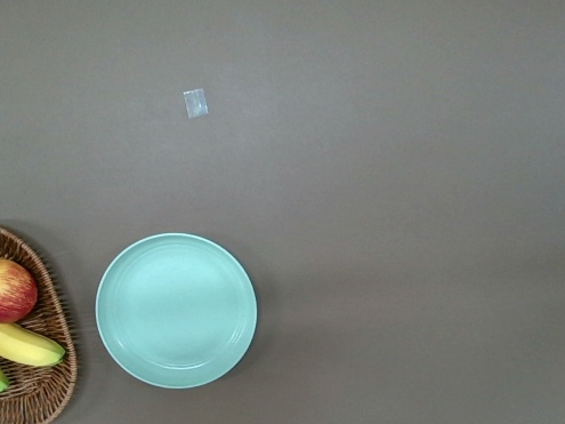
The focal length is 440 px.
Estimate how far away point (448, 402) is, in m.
0.591
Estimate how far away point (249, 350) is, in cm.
57.7
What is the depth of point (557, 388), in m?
0.587
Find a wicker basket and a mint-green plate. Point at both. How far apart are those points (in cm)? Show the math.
Wicker basket: pixel (39, 392), depth: about 57.4 cm
Mint-green plate: pixel (176, 298), depth: about 55.9 cm
Gap across the image: about 21.9 cm
Depth gap = 57.4 - 55.9 = 1.5 cm
Straight-line distance = sqrt(gap across the image^2 + depth gap^2) = sqrt(21.9^2 + 1.5^2) = 22.0 cm
